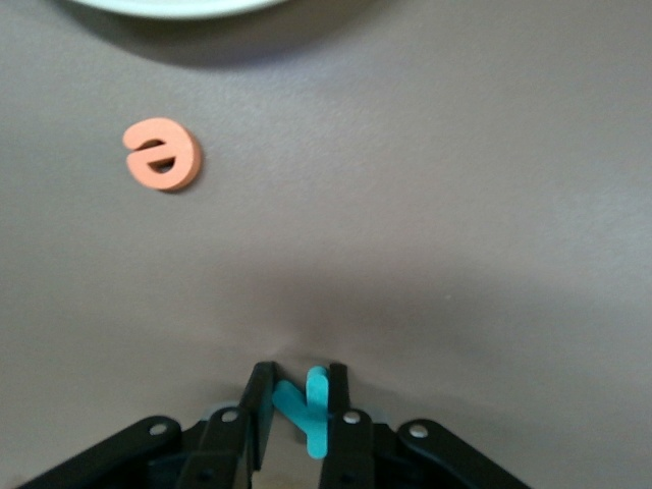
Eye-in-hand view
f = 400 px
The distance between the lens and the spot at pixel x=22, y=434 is 16 centimetres.
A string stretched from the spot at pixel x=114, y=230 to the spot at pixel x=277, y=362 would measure 8 centimetres.
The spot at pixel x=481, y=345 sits 16 centimetres from the camera.
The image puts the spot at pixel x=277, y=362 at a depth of 16 centimetres.
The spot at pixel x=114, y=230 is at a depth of 16 centimetres.
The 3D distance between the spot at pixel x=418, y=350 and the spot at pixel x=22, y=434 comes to 17 centimetres.
